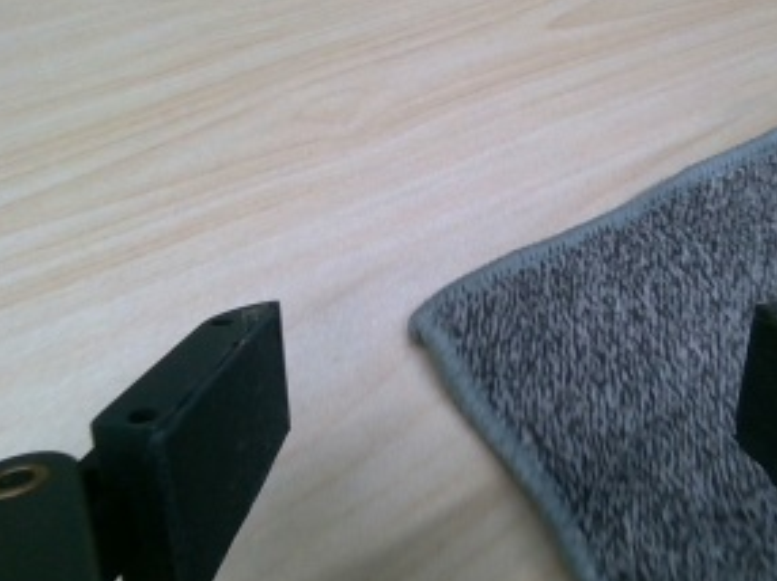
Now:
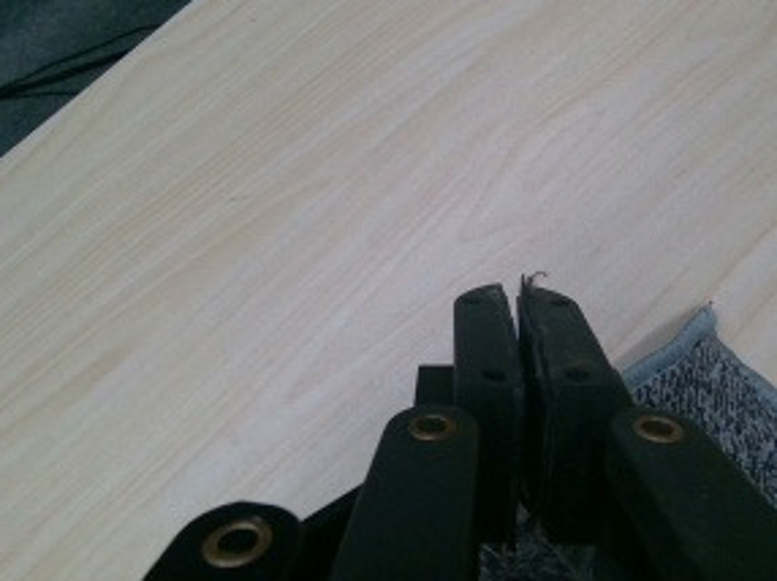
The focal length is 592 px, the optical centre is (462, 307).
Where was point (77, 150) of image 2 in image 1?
out of view
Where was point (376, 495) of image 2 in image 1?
on the gripper
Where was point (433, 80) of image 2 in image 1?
out of view
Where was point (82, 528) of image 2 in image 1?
[297, 63]
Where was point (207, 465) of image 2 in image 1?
[454, 52]
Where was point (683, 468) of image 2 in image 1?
on the gripper
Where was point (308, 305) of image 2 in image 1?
out of view
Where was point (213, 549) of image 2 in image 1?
on the gripper
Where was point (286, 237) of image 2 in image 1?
out of view
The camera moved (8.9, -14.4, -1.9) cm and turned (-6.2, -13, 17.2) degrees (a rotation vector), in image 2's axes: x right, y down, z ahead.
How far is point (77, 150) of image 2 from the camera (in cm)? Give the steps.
Same point in image 1: out of view, so can't triangulate
Estimated depth ~ 23.5 cm
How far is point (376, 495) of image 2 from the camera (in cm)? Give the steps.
Same point in image 1: it moves with the camera, so can't triangulate
Estimated depth ~ 6.2 cm
